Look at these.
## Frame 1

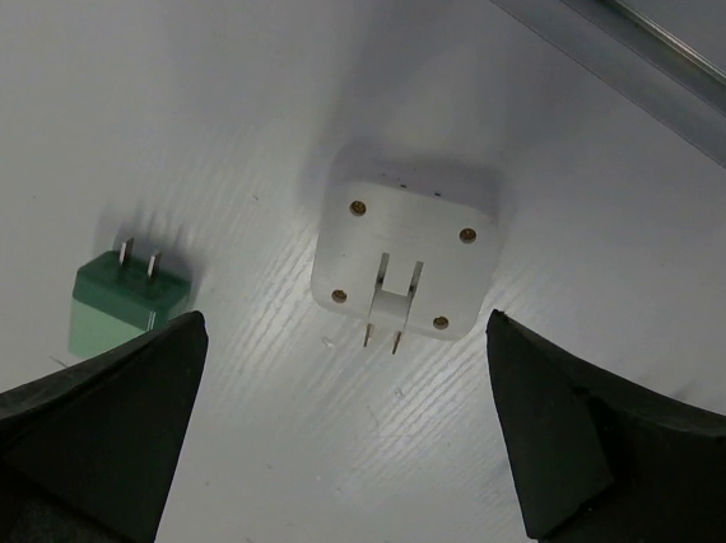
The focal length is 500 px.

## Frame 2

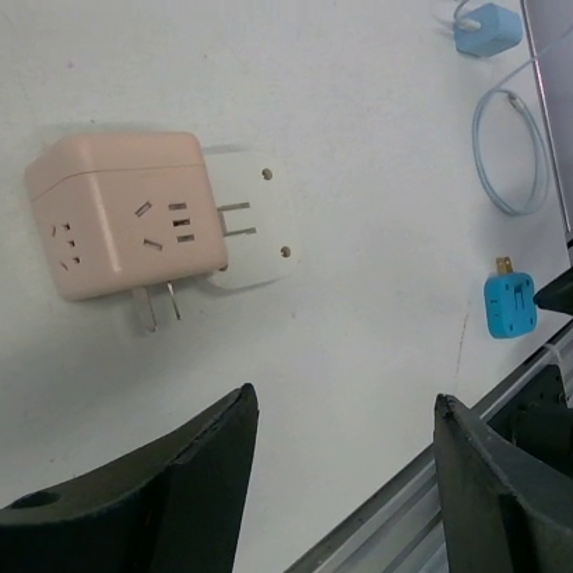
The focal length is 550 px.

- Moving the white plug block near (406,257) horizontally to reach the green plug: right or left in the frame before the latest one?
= left
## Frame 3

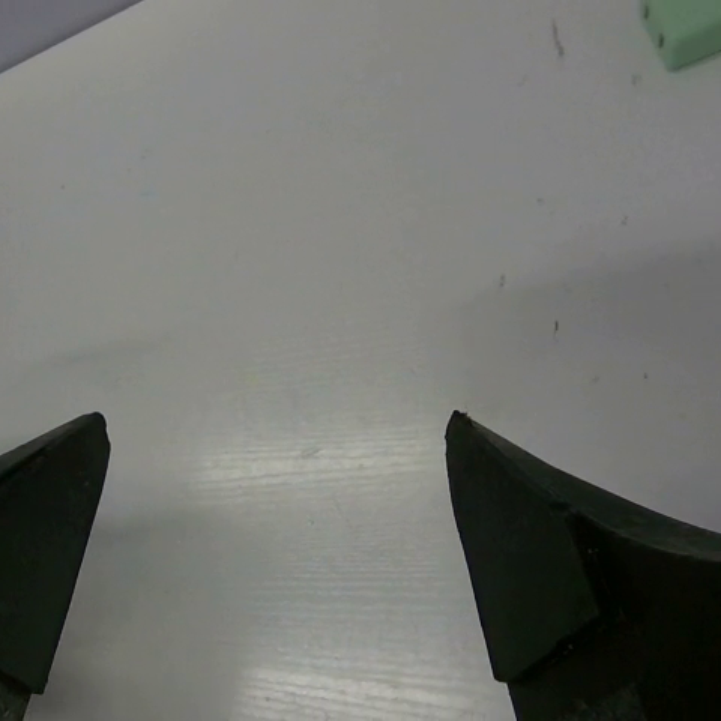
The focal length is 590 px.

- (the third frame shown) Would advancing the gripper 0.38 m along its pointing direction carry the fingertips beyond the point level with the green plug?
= Yes.
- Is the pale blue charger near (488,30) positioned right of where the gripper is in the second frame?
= Yes.
